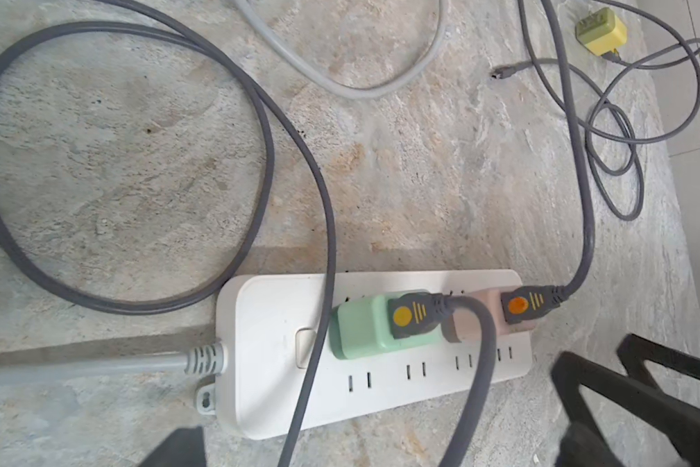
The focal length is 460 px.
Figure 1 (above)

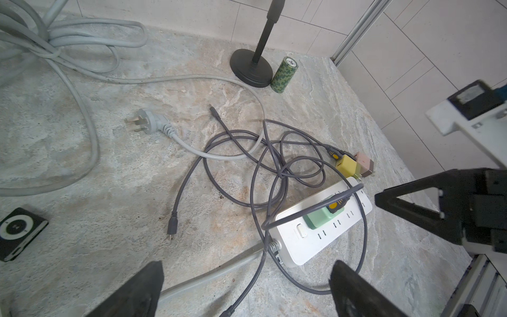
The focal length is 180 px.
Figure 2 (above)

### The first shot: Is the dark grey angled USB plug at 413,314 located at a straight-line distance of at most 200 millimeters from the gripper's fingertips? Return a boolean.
true

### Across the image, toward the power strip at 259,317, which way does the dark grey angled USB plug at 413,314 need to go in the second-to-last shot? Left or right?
left

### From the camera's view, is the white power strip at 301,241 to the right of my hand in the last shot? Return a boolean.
true

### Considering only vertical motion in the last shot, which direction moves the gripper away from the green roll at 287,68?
down

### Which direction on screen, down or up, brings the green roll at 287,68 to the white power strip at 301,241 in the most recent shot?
down

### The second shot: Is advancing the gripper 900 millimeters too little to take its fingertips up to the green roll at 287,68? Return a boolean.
false

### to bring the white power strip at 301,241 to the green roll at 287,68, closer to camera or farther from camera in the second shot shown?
farther

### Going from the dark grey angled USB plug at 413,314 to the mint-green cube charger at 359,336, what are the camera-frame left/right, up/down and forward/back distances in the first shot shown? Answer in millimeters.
26 millimeters left / 11 millimeters down / 5 millimeters forward

